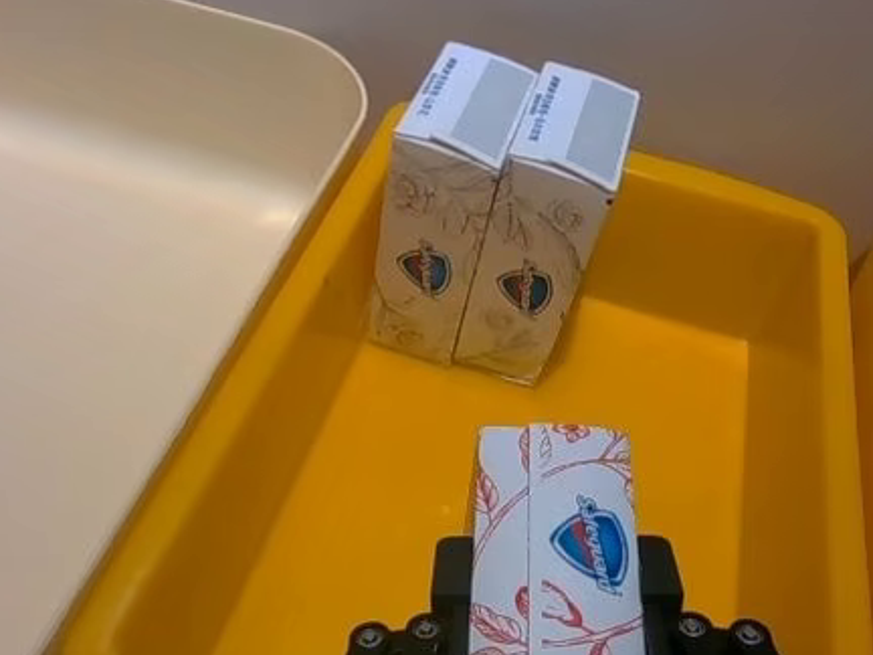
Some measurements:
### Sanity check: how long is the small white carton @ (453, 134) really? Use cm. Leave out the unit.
11.1

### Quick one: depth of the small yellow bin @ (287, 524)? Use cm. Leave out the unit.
26.5

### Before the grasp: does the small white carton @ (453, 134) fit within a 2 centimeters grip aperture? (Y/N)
N

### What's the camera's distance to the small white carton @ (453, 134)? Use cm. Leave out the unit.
24.2

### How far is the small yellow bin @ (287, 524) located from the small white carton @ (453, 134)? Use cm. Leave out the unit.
13.7

